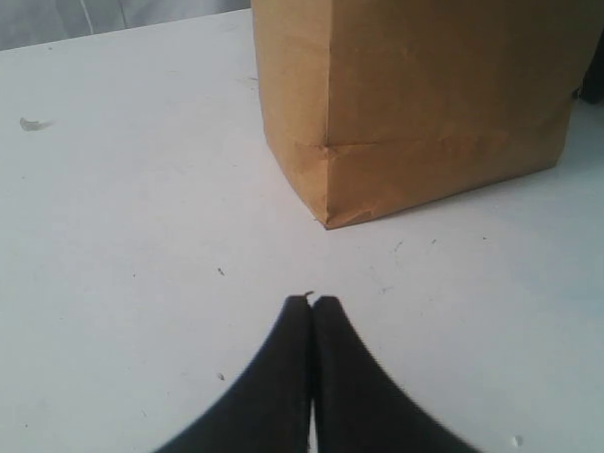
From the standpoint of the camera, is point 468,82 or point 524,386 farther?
point 468,82

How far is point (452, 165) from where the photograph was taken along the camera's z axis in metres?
0.373

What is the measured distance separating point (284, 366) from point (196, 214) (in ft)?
1.083

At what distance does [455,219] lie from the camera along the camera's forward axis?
1.283 feet

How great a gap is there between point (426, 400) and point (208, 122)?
0.356 metres

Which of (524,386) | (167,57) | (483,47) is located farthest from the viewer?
(167,57)

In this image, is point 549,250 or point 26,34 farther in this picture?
point 26,34

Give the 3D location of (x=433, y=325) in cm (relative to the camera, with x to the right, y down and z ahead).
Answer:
(8.2, 6.2, 31.1)

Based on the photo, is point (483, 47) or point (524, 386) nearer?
point (524, 386)

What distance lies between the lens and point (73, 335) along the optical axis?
317 millimetres

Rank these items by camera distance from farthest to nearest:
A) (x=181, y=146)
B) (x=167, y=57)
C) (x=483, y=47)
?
(x=167, y=57) → (x=181, y=146) → (x=483, y=47)

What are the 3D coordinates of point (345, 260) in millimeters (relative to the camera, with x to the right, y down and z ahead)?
(32, 25, 358)

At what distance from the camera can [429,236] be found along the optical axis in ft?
1.232

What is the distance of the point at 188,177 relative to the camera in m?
0.443

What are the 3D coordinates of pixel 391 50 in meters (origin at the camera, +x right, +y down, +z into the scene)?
(0.057, -0.112, 0.306)

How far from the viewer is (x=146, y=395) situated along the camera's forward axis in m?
0.282

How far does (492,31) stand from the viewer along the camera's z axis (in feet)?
1.039

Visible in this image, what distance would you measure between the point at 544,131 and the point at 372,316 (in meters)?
0.210

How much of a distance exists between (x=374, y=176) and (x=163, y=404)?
20.4 cm

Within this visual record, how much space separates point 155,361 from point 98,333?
0.047 metres

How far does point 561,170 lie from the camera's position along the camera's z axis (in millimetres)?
435

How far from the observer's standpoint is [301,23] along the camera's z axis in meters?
0.318

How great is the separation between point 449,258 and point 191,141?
0.276 metres
